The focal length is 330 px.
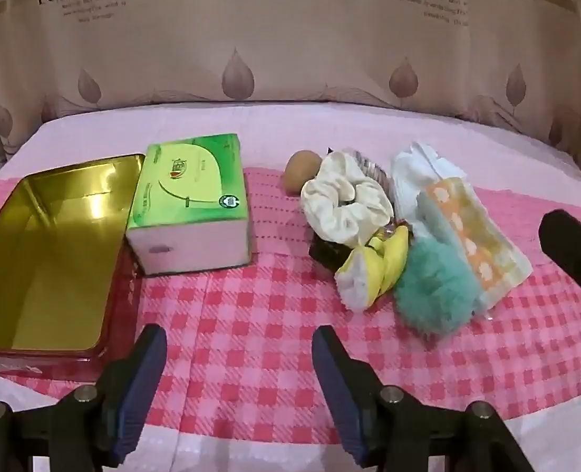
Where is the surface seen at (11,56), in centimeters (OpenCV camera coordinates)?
(-51.4, -35.9, 37.2)

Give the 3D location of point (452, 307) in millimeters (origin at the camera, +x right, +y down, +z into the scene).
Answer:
(113, 47, 199)

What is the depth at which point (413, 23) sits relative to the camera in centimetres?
39.8

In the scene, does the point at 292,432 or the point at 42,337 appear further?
the point at 42,337

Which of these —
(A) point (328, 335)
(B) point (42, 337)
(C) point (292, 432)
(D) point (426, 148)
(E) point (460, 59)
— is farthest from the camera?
(E) point (460, 59)

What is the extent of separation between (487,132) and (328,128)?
1.094ft

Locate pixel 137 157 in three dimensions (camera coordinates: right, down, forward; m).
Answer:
(-0.164, -0.087, 0.317)

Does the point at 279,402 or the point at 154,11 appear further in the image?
the point at 154,11

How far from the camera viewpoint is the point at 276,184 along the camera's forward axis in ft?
1.193

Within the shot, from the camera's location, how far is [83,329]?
0.737 feet

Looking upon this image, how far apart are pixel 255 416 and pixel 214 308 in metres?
0.093

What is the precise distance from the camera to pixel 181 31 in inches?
16.76

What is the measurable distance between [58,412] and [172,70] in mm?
548

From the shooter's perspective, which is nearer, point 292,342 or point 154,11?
point 292,342

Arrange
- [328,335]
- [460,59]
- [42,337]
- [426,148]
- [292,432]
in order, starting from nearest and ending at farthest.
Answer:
[328,335], [292,432], [42,337], [426,148], [460,59]

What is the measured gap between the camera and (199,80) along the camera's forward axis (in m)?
0.488

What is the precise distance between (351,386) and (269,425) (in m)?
0.137

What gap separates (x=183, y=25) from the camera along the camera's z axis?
1.374ft

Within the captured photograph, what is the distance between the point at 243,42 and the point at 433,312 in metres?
0.465

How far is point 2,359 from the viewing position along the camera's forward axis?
15.4 cm

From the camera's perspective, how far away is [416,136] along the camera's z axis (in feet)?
1.544

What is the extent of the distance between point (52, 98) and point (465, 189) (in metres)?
0.732

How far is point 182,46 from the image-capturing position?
44.5 cm
